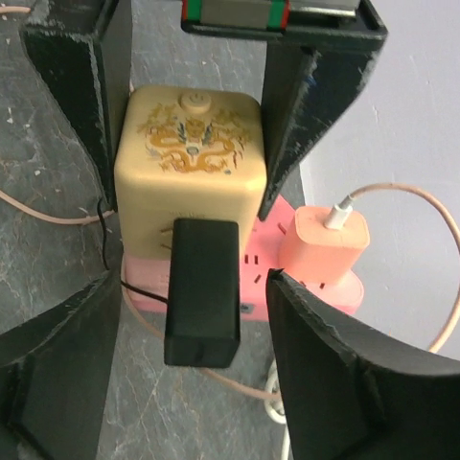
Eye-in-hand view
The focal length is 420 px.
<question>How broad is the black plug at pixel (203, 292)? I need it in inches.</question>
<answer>approx. 1.0 in</answer>
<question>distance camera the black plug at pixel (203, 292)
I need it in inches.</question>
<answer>approx. 5.5 in</answer>
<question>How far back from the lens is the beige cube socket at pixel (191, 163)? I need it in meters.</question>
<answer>approx. 0.149 m</answer>
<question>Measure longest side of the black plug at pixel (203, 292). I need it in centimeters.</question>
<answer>approx. 5.4 cm</answer>
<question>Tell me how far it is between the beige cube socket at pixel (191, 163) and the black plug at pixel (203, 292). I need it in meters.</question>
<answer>approx. 0.046 m</answer>
